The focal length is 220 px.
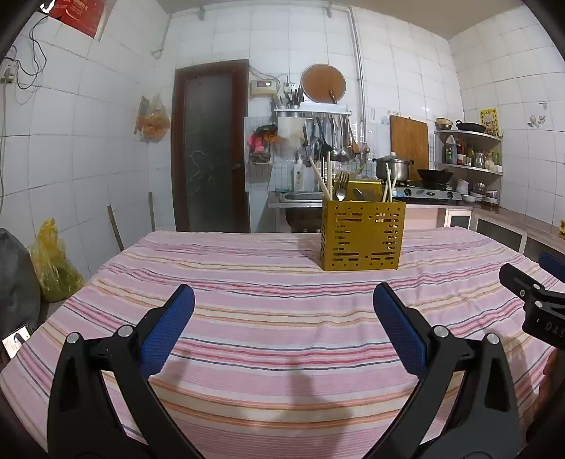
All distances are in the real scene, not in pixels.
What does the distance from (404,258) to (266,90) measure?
5.169ft

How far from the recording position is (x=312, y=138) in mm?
1537

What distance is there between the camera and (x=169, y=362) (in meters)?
0.170

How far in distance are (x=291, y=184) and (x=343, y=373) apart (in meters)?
1.575

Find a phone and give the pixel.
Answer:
(15,340)

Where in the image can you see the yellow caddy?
(362, 235)

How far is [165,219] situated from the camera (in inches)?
67.87

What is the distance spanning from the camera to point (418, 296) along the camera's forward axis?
27.7cm

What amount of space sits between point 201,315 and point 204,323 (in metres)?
0.020

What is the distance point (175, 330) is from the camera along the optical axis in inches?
3.18

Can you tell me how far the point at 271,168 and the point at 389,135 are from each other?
1057 mm

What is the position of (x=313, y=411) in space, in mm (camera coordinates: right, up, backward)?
(26, -152, -128)

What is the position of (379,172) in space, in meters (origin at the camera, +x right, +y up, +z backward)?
(0.668, 0.363, -1.363)

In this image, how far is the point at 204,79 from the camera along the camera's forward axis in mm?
1455

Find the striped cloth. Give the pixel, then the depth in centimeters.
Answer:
(268,317), 26.0 centimeters

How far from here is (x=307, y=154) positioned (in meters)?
1.553

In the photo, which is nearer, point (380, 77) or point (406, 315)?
point (406, 315)

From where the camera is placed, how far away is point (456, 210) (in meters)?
1.190

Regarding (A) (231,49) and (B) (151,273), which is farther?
(A) (231,49)
